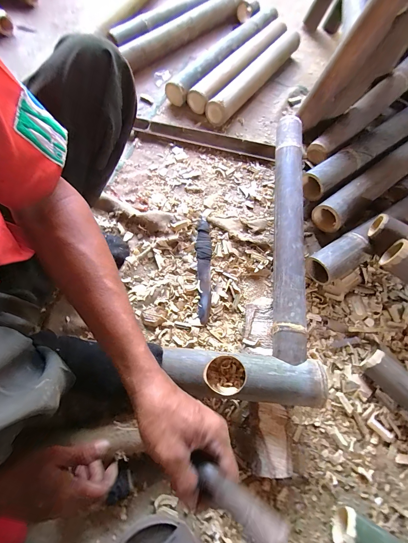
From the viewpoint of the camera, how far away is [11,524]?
43.8cm

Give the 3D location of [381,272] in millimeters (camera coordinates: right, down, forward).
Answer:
(456, 2, 673)

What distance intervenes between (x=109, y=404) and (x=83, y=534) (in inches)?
7.99

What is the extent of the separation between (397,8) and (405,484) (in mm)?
952

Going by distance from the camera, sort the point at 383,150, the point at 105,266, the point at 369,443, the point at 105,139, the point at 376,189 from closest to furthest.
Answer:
the point at 105,266 < the point at 105,139 < the point at 369,443 < the point at 376,189 < the point at 383,150

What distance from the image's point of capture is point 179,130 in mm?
777

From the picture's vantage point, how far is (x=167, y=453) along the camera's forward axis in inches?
9.73

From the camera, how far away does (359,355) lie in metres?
0.599

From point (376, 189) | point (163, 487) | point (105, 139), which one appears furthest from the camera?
point (376, 189)

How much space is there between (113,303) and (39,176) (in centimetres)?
14.8

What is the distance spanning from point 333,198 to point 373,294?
0.256m

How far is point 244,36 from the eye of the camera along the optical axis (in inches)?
35.24

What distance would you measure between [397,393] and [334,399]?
118 mm

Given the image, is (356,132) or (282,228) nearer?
(282,228)

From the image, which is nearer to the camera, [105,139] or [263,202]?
[105,139]

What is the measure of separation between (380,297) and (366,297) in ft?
0.114

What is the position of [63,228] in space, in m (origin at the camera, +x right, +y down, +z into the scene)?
(-0.153, -0.047, 0.286)

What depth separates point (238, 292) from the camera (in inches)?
24.88

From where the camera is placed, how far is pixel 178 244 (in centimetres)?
65.8

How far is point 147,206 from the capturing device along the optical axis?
2.290 ft

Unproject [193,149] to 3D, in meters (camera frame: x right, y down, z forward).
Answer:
(-0.032, -0.361, 0.776)

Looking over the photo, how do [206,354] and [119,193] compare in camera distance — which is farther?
[119,193]

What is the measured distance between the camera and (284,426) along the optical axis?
0.495 meters
